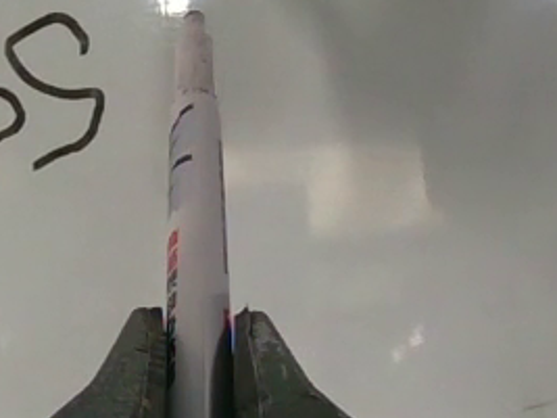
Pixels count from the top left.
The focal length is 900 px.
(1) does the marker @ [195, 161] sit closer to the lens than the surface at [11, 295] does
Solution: Yes.
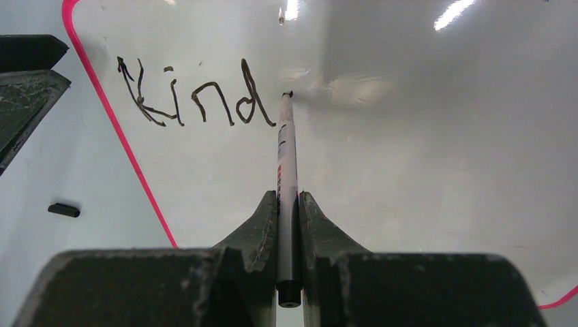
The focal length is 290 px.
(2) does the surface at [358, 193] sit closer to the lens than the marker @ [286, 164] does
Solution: No.
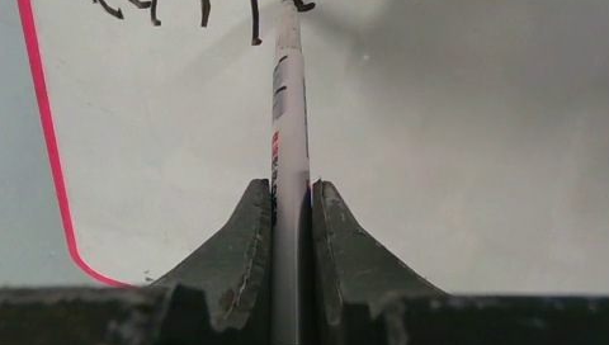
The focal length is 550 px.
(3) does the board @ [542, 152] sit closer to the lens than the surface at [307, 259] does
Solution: No.
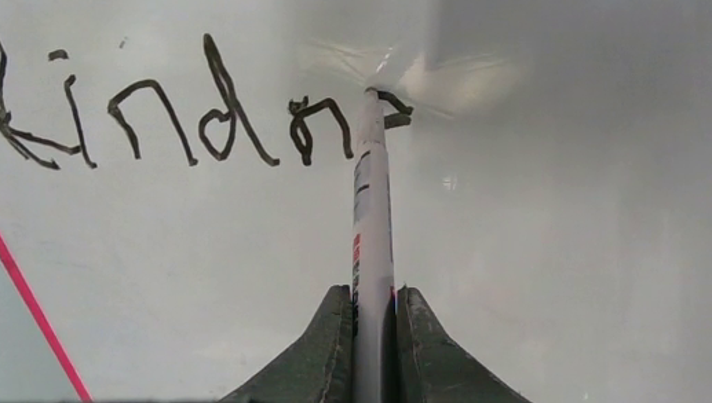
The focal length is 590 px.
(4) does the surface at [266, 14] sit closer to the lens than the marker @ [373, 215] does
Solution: No.
